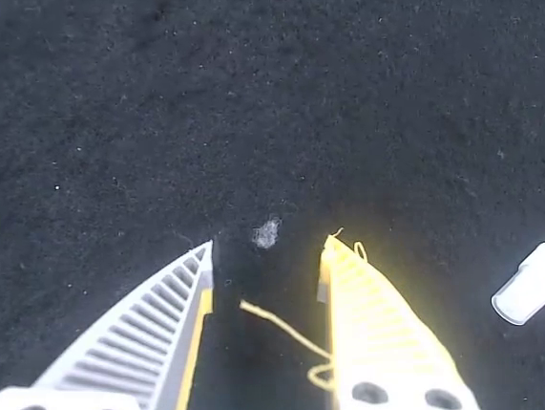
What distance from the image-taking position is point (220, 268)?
162 mm

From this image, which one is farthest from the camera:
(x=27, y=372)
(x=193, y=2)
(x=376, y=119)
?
(x=376, y=119)

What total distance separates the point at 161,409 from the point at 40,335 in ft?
0.266

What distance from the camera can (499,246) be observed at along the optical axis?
210 mm

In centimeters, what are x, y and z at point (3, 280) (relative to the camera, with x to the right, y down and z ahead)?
(-8.6, 2.4, 13.8)

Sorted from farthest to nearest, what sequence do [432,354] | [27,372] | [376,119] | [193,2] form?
[376,119] → [193,2] → [27,372] → [432,354]

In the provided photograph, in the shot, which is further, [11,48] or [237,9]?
[237,9]

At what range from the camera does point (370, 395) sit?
0.079 meters

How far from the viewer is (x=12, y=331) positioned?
0.138 metres

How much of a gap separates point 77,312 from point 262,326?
0.066m

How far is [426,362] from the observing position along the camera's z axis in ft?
0.282

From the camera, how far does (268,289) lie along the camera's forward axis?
0.555 ft

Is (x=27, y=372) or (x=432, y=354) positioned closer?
(x=432, y=354)

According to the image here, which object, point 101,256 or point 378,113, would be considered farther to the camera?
point 378,113

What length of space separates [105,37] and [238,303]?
0.107 m

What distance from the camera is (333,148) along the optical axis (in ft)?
0.594

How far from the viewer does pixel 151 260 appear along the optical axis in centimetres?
15.4

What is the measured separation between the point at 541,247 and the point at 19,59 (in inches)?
9.43

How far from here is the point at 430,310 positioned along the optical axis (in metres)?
0.196

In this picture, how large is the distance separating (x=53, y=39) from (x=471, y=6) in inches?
7.39

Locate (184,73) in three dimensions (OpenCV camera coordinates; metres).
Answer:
(-0.033, -0.049, 0.160)

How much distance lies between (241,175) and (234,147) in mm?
11

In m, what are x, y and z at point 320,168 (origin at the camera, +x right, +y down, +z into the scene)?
(0.020, -0.015, 0.179)
